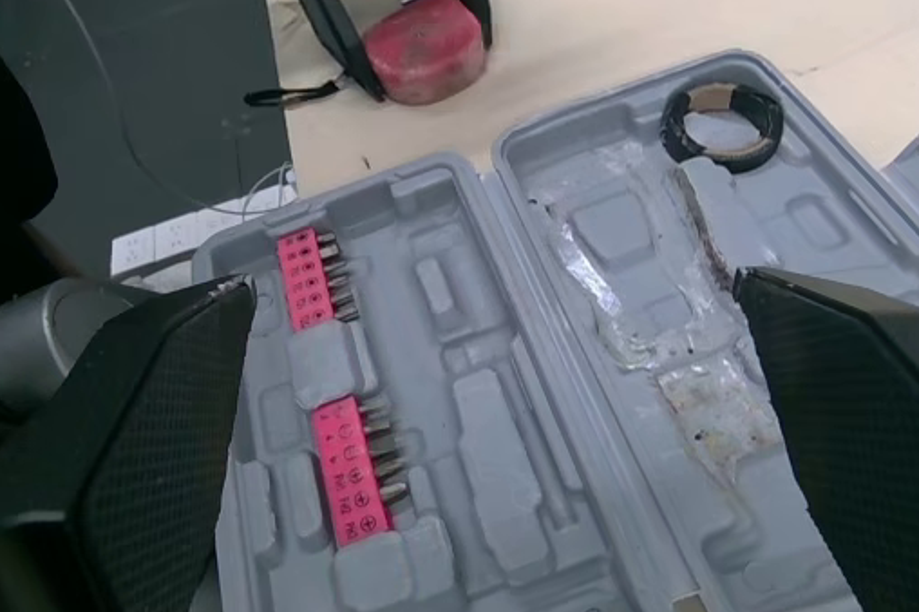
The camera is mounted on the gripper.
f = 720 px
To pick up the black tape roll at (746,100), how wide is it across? ~4.4cm
